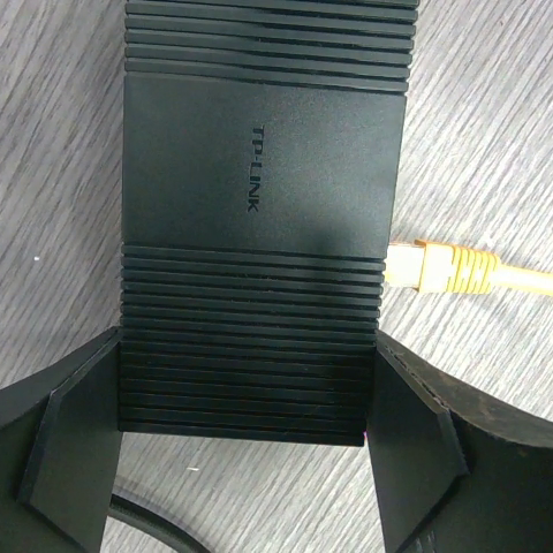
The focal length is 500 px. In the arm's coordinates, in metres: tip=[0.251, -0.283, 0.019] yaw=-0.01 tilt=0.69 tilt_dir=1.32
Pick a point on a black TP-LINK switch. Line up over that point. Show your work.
Black TP-LINK switch: pixel (259, 219)
Where the gripper would land: (240, 338)
Gap right in the image ≈ 0.000 m
Gap up in the image ≈ 0.038 m
Image right, in the arm's axes = (cos(yaw), sin(yaw)) = (cos(-0.01), sin(-0.01)) = (1.000, -0.010)
Image up, in the arm's axes = (-sin(yaw), cos(yaw)) = (0.010, 1.000)
Move = gap right × image right + gap up × image up = 0.000 × (1.000, -0.010) + 0.038 × (0.010, 1.000) = (0.000, 0.038) m
Target = tip + move = (0.251, -0.283) + (0.000, 0.038) = (0.251, -0.245) m
Length of the move = √(0.000² + 0.038²) = 0.038 m
Lined up before moving (within 0.02 m)? 0.038 ≥ 0.02, so no
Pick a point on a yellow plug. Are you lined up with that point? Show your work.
Yellow plug: pixel (436, 267)
Where the gripper would land: (240, 338)
Gap right in the image ≈ 0.048 m
Gap up in the image ≈ 0.024 m
Image right, in the arm's axes = (cos(yaw), sin(yaw)) = (cos(-0.01), sin(-0.01)) = (1.000, -0.010)
Image up, in the arm's axes = (-sin(yaw), cos(yaw)) = (0.010, 1.000)
Move = gap right × image right + gap up × image up = 0.048 × (1.000, -0.010) + 0.024 × (0.010, 1.000) = (0.048, 0.024) m
Target = tip + move = (0.251, -0.283) + (0.048, 0.024) = (0.299, -0.259) m
Length of the move = √(0.048² + 0.024²) = 0.054 m
Lined up (within 0.02 m)? 0.054 ≥ 0.02, so no
